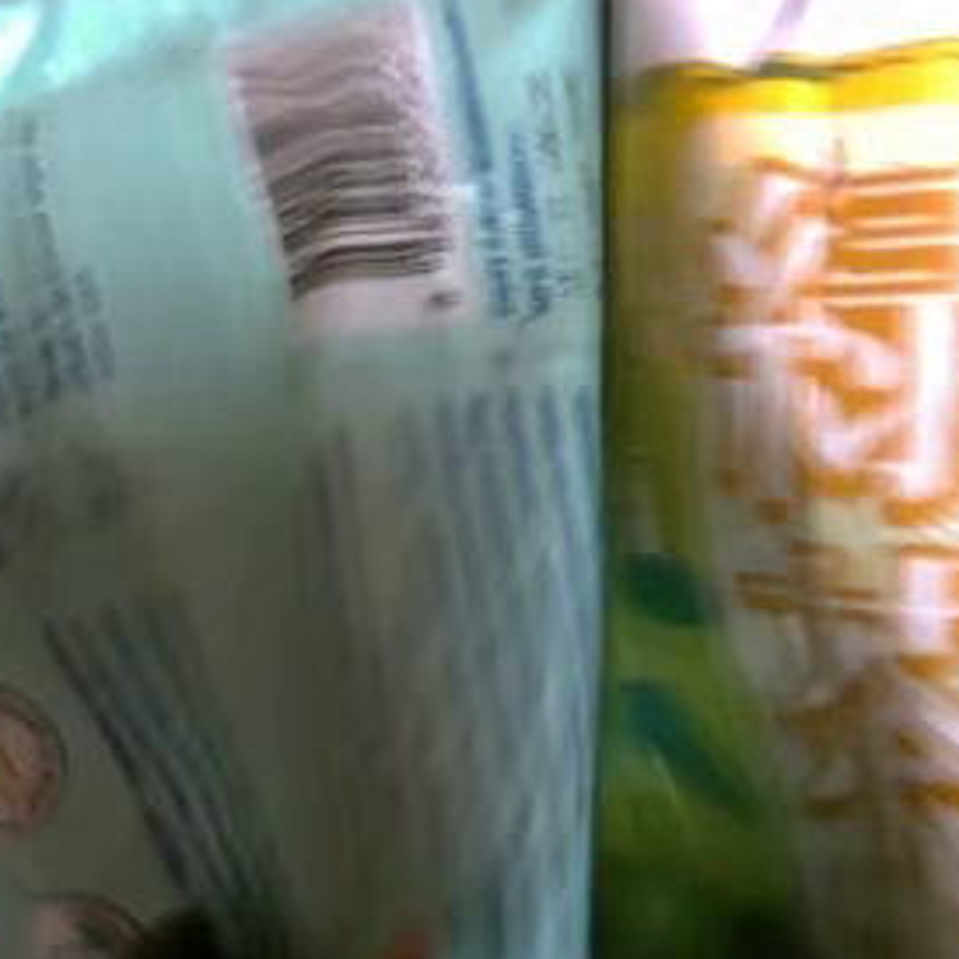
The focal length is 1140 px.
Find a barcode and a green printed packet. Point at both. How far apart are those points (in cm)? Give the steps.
Barcode: at (337, 106), depth ≈ 8.8 cm
Green printed packet: at (120, 236), depth ≈ 9.4 cm
Offset across the image ≈ 2.0 cm
Depth offset = 9.4 - 8.8 = 0.6 cm
Distance = sqrt(offset across the image^2 + depth offset^2) = sqrt(2.0^2 + 0.6^2) = 2.1 cm
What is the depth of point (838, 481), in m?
0.084
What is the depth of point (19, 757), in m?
0.106
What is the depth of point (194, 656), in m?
0.095
